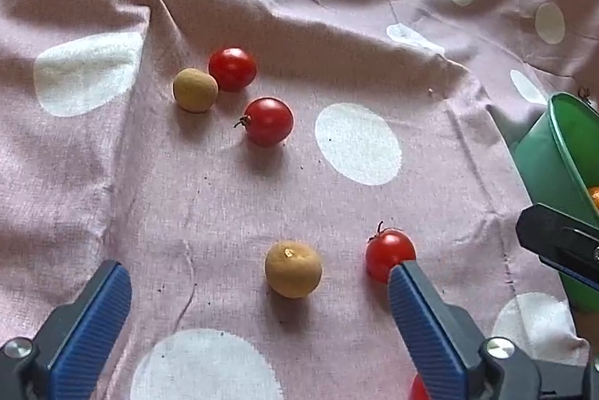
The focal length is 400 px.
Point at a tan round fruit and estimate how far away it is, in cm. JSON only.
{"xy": [292, 269], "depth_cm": 17.5}
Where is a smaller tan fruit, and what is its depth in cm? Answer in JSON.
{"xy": [194, 90], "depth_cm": 22.6}
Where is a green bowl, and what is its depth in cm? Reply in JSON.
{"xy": [566, 153], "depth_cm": 21.8}
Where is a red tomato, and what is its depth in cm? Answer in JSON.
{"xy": [389, 252], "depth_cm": 19.8}
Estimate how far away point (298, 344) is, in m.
0.176
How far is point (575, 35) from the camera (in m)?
0.496
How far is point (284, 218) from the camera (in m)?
0.216
